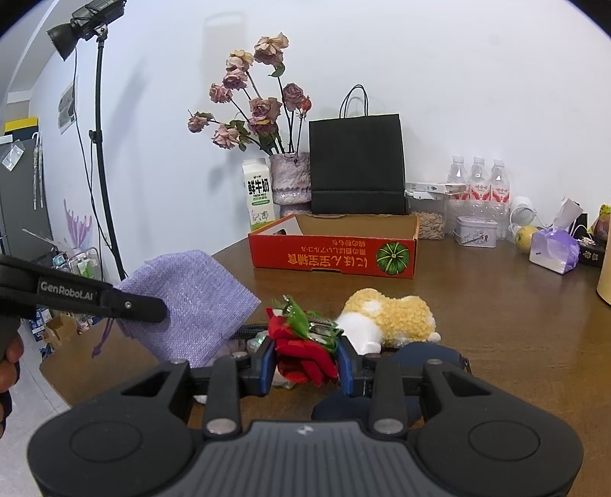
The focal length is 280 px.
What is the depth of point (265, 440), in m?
0.05
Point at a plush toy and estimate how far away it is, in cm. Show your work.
Location: (372, 320)
Endpoints: (381, 294), (391, 347)
Size in pixels = sqrt((391 - 381)^2 + (347 - 294)^2) = 54 px
Actual size: about 5.8 cm
Depth = focal length * actual size / size in pixels = 280 * 5.8 / 54 = 30.1 cm
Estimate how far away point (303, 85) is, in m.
0.74
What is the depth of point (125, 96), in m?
0.99
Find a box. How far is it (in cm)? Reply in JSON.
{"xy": [348, 244], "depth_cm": 49.1}
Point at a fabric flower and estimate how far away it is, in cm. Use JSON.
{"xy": [225, 137], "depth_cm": 66.1}
